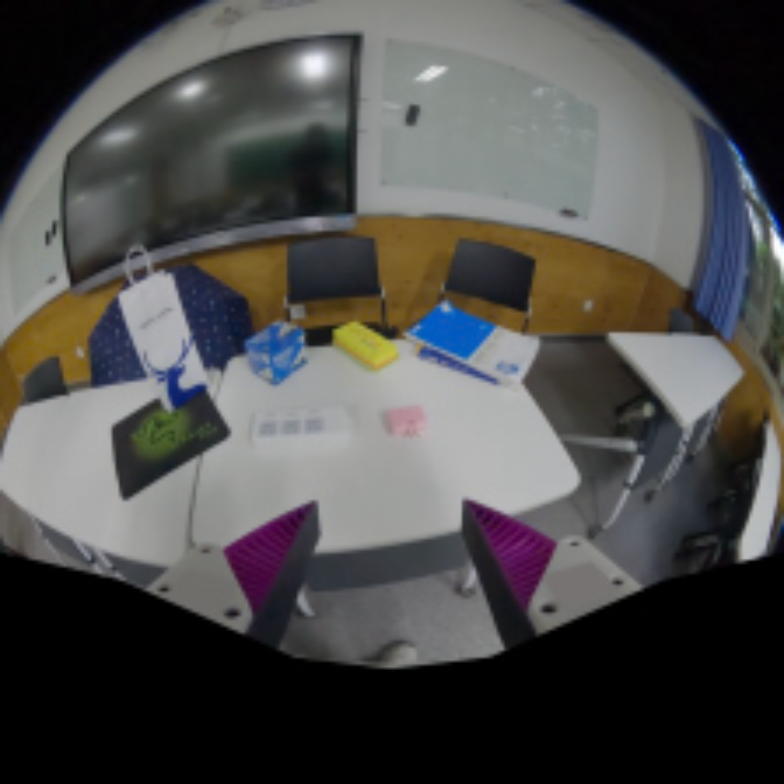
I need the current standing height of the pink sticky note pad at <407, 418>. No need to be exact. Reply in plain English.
Its top is 22 millimeters up.
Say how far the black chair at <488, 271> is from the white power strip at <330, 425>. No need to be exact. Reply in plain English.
1232 millimeters
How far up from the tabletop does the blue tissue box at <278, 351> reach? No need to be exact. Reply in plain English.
It's 89 millimeters tall.
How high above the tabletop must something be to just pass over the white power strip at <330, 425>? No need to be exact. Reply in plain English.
Its top is 30 millimeters up.
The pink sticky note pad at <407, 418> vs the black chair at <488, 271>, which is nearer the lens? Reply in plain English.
It looks like the pink sticky note pad is nearer.
